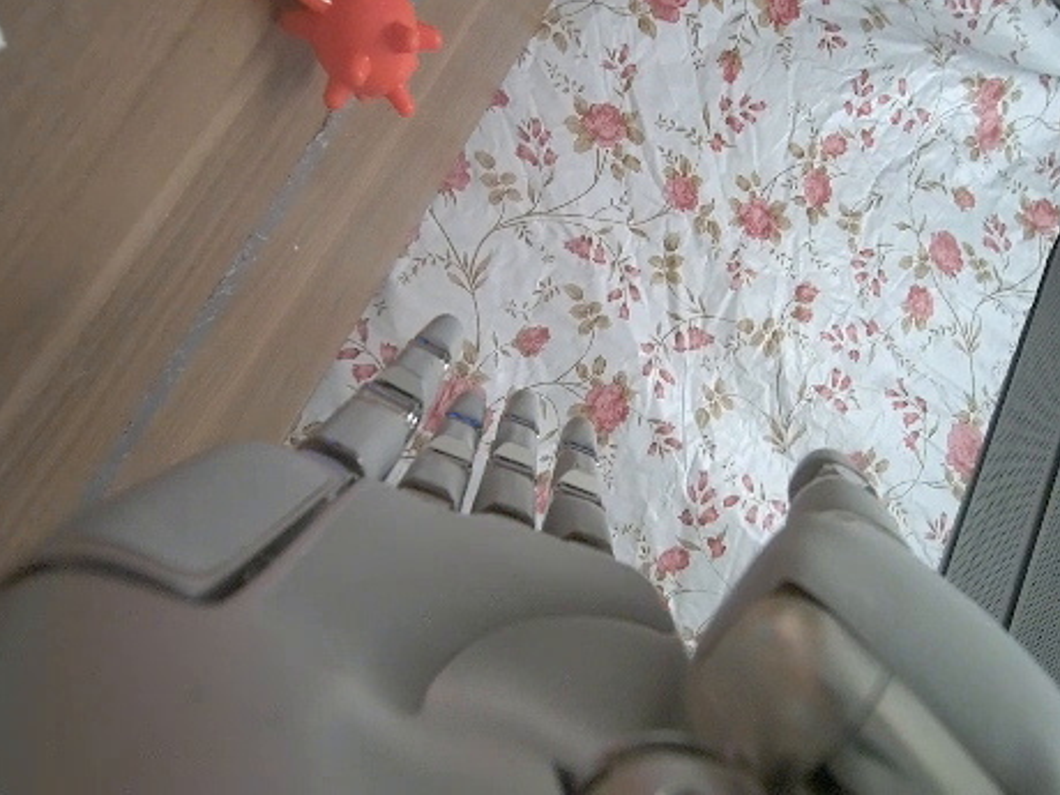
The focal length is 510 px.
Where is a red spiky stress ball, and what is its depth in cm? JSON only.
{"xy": [351, 19], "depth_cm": 22.2}
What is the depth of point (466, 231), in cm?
61.0
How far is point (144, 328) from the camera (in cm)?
25.2
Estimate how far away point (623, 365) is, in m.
0.641
